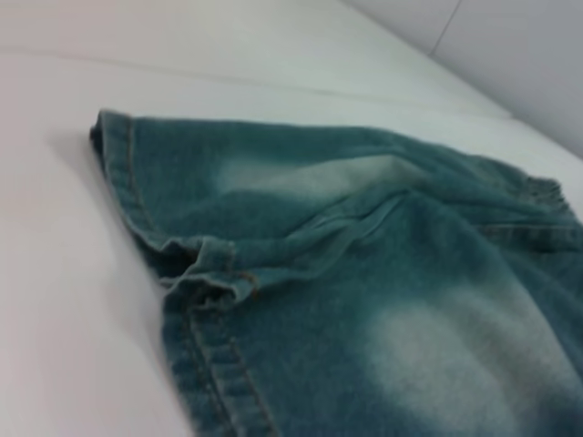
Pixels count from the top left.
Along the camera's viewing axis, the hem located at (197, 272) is 0.258 m out.
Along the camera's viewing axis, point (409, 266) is 0.378 m out.
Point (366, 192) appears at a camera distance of 0.402 m.
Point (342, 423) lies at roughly 0.250 m from the camera.
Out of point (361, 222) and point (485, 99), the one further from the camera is point (485, 99).
